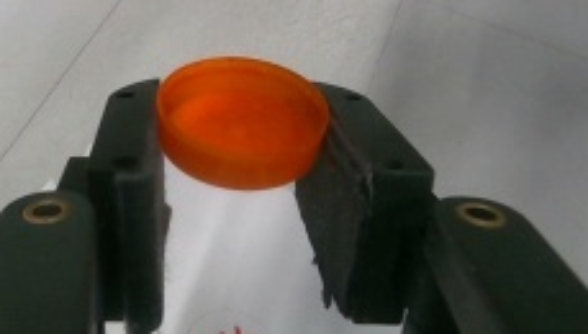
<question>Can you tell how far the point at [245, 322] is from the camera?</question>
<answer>about 144 millimetres</answer>
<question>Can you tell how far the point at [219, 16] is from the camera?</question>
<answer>about 200 millimetres</answer>
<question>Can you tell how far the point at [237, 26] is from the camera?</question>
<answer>about 199 millimetres</answer>
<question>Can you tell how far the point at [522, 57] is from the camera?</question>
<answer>about 217 millimetres</answer>
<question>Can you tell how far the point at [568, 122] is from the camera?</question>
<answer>about 204 millimetres</answer>
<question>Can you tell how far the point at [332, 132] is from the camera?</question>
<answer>about 87 millimetres</answer>
